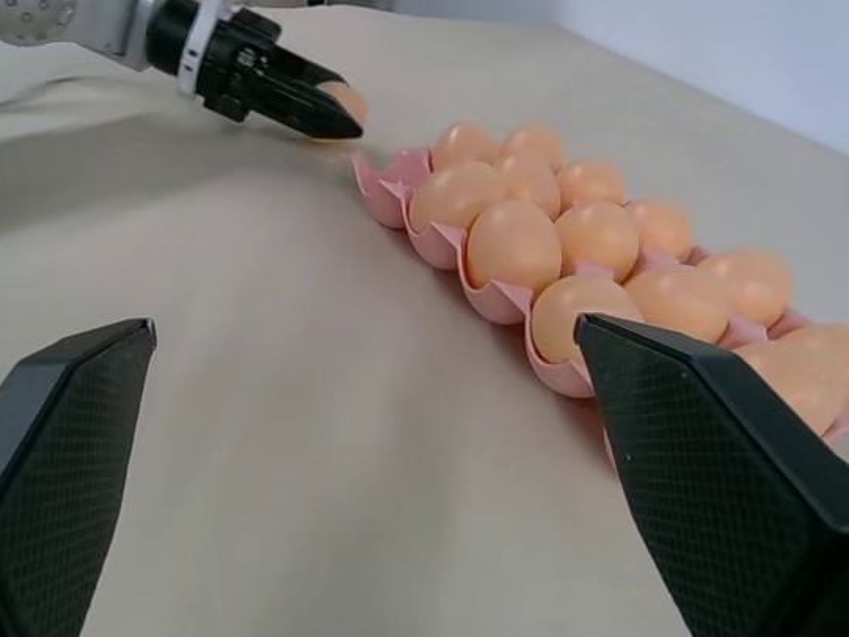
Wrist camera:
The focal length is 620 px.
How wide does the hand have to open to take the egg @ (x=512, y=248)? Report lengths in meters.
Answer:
About 0.04 meters.
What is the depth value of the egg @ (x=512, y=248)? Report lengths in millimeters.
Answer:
About 256 millimeters.
